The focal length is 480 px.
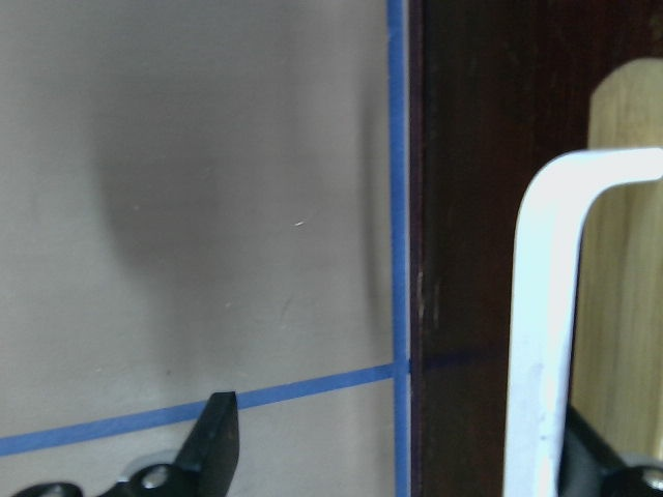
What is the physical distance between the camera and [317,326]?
277 mm

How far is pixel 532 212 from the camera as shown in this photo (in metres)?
0.14

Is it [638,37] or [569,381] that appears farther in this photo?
[638,37]

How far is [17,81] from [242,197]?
0.11 metres

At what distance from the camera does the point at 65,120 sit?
219 millimetres

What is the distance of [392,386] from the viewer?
0.974ft

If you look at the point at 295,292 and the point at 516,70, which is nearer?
the point at 516,70

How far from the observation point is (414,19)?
0.801ft

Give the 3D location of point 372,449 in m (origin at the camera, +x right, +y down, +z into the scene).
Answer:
(0.023, 0.128, 0.302)

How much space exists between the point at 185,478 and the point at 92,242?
0.523 feet

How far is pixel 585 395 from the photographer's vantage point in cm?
14.4

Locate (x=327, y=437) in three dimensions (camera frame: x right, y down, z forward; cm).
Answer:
(-0.5, 11.5, 29.1)

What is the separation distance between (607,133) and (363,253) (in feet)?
0.49

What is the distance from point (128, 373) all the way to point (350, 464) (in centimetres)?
14.5

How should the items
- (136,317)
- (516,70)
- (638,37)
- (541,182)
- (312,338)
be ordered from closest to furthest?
(541,182) < (638,37) < (516,70) < (136,317) < (312,338)

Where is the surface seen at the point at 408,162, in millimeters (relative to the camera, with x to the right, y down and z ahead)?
(40, -47, 265)

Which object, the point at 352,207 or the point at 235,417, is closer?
the point at 235,417

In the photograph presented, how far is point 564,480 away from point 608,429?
0.03 meters

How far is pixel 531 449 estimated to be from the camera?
0.434ft

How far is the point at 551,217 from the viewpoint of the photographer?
0.13 m

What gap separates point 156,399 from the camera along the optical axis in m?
0.26

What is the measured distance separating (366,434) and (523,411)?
0.591 feet

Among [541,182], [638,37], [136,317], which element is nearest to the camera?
[541,182]
